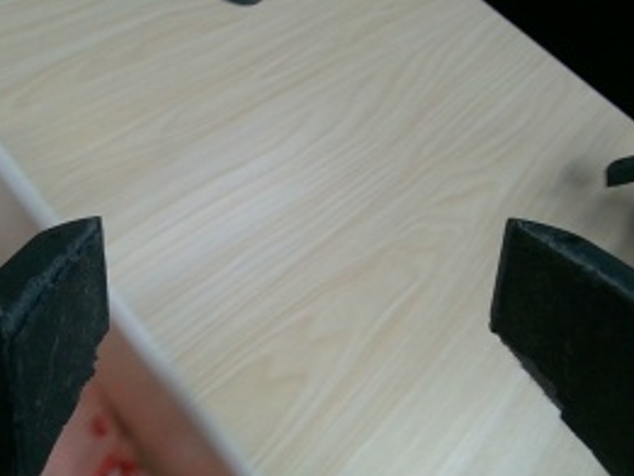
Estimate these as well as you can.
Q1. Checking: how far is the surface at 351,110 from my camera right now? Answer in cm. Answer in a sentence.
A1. Seen from the camera, the surface at 351,110 lies at a depth of 43.1 cm.

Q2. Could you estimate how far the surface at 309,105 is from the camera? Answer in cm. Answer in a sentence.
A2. The surface at 309,105 appears at a camera distance of 41.8 cm.

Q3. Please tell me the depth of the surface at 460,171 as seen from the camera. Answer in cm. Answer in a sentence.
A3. In this image, the depth of the surface at 460,171 is roughly 44.0 cm.

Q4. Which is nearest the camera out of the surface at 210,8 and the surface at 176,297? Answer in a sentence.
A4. Between the surface at 210,8 and the surface at 176,297, the lens is nearest to the surface at 176,297.

